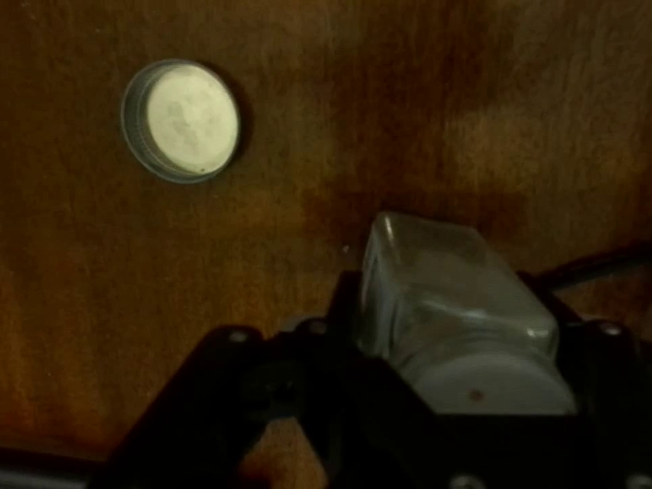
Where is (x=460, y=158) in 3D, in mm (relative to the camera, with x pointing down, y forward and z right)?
(-33, 189, 51)

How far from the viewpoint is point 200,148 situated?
0.639 feet

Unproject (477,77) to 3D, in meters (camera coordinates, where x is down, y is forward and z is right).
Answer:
(-0.061, 0.180, 0.055)

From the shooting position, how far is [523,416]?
0.094 metres

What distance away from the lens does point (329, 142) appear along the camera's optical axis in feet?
0.627

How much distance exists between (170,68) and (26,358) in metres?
0.149

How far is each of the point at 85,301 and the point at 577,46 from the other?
0.221 m

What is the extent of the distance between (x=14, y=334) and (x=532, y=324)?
22.1 cm

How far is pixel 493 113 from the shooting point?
18.3 centimetres

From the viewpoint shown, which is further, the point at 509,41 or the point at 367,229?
the point at 367,229

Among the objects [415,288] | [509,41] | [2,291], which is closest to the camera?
[415,288]

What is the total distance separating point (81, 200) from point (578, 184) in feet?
0.647

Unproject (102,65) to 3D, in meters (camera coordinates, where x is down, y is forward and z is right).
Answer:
(-0.067, 0.189, -0.083)

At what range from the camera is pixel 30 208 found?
209 mm

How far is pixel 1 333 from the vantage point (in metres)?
0.229

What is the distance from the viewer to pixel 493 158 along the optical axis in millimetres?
188

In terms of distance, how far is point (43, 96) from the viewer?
195 millimetres

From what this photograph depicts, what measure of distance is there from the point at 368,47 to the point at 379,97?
0.018m

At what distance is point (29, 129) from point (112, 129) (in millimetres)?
33

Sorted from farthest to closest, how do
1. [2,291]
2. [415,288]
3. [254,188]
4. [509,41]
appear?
[2,291] > [254,188] > [509,41] > [415,288]

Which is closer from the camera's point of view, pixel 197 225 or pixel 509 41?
pixel 509 41

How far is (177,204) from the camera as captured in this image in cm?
20.4

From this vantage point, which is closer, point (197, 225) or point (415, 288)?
point (415, 288)
